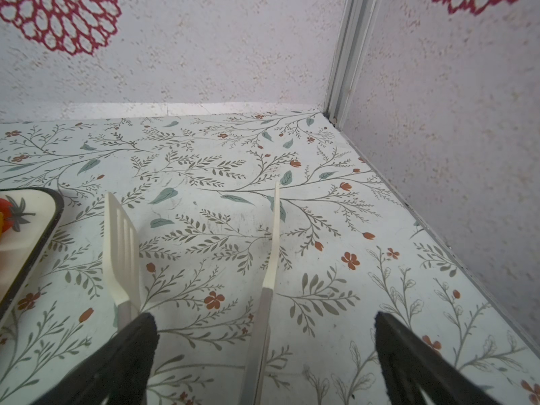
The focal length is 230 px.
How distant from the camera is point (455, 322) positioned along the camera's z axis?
0.186 meters

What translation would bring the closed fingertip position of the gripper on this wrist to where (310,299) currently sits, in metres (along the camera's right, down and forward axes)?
(0.036, 0.026, 0.093)

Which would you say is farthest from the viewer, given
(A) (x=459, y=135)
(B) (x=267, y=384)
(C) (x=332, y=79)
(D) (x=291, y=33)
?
(C) (x=332, y=79)

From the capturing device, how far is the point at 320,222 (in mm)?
249

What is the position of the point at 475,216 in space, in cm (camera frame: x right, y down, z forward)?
(23.9, 1.4, 26.6)

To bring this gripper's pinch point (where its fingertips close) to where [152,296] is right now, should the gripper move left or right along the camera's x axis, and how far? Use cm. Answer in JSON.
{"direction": "left", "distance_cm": 9.1}

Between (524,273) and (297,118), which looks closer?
(524,273)

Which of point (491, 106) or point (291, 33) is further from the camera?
point (291, 33)

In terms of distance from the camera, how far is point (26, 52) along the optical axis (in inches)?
13.12

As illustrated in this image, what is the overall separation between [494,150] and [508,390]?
20.6cm

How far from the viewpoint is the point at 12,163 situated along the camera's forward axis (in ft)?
0.909

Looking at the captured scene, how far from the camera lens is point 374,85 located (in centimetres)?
39.8

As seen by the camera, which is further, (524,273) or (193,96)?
(193,96)

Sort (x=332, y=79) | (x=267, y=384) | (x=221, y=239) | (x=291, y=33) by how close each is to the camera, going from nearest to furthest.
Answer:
(x=267, y=384) < (x=221, y=239) < (x=291, y=33) < (x=332, y=79)

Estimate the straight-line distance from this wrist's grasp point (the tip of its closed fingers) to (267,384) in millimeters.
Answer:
81

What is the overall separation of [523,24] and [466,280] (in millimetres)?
231

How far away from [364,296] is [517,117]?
22.4 centimetres

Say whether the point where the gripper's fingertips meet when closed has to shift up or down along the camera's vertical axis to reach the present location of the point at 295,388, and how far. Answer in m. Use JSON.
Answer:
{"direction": "down", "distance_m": 0.063}

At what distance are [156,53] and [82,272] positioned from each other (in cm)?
34.6

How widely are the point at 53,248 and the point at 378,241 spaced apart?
310mm

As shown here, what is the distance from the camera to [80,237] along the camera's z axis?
212mm

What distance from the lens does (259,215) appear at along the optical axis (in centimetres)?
24.9

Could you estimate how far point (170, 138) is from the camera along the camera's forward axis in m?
0.344

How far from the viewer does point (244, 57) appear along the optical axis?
410 millimetres

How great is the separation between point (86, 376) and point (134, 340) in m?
0.019

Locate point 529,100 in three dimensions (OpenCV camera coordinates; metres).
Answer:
(0.244, -0.091, 0.214)

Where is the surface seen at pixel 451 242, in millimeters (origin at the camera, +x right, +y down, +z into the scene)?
(233, 47, 296)
